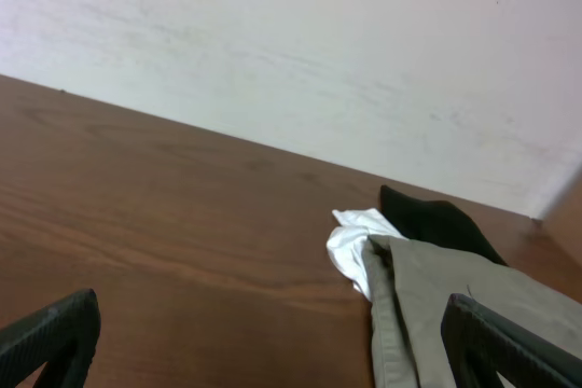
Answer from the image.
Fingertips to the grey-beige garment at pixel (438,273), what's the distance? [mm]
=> 286 mm
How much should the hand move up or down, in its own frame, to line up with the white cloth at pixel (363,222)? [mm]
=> Down: 159 mm
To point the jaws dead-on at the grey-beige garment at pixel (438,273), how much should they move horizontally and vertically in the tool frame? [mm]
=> Right: 157 mm, down: 135 mm
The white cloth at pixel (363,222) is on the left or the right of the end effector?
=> Right
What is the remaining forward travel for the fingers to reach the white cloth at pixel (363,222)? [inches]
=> 13.3 in
